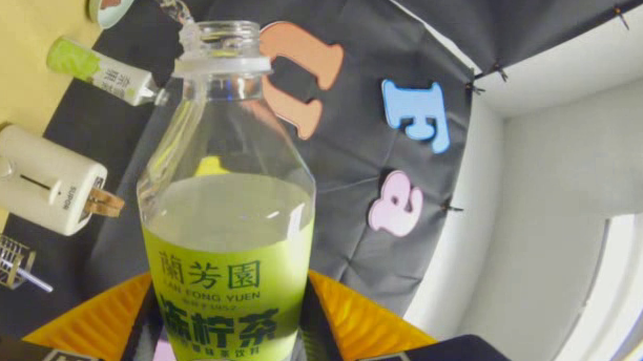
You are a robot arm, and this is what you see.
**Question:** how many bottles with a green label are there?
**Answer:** there's just one.

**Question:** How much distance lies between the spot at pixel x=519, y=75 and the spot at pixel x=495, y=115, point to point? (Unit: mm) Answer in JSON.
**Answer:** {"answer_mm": 398}

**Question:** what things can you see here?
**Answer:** drink bottle, colourful letters, green and white tube, cream toaster-like thing, wire item, black sheet, orange gripper fingers

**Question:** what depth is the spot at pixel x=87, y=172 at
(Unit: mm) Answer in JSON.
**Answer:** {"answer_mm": 419}

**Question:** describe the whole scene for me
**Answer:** a clear plastic bottle with a green label and pale cloudy liquid is up close between the gripper's orange fingers. behind it is a black sheet with some colourful letters on it, and a tube, a cream toaster-like object and a wire item are off to the left. the right side shows pale walls and a bright area.

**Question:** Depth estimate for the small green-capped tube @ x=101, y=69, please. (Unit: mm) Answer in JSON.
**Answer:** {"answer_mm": 436}

